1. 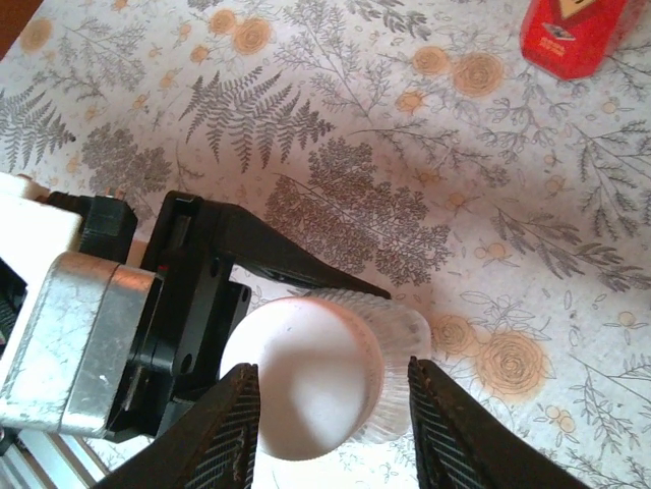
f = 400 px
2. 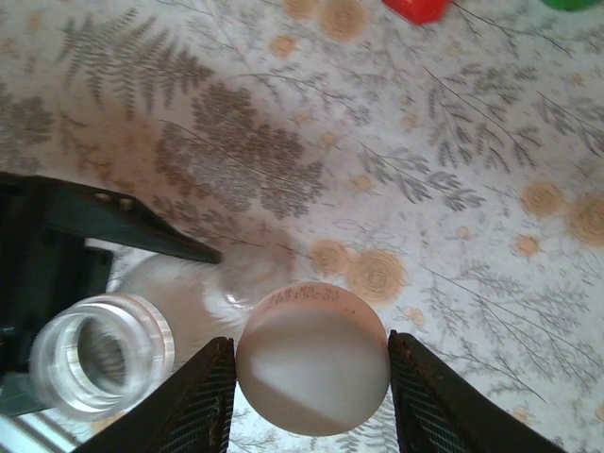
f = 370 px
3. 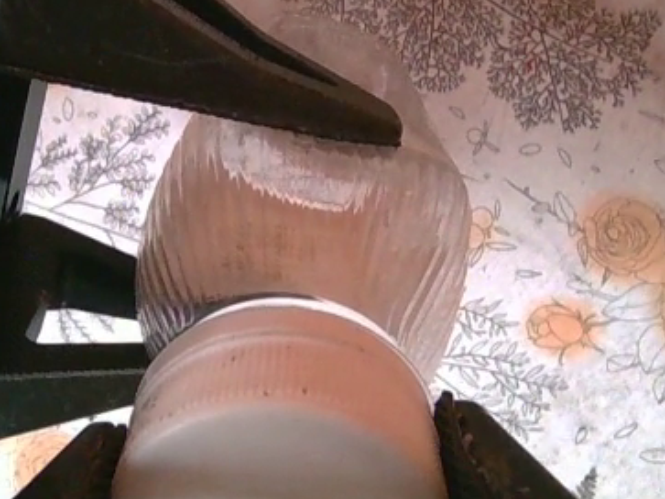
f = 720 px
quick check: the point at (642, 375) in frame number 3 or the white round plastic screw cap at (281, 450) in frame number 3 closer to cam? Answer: The white round plastic screw cap at (281, 450) in frame number 3
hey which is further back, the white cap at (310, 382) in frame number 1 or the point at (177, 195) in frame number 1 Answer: The point at (177, 195) in frame number 1
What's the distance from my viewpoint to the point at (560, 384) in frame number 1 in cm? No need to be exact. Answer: Approximately 25 centimeters
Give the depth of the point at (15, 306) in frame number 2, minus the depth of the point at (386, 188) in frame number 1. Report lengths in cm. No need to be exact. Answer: -16 centimeters
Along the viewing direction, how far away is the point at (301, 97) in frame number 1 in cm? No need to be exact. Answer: Approximately 35 centimeters
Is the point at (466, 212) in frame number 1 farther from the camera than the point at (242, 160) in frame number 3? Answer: Yes
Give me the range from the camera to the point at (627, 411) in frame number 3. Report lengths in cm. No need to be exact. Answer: Approximately 27 centimeters
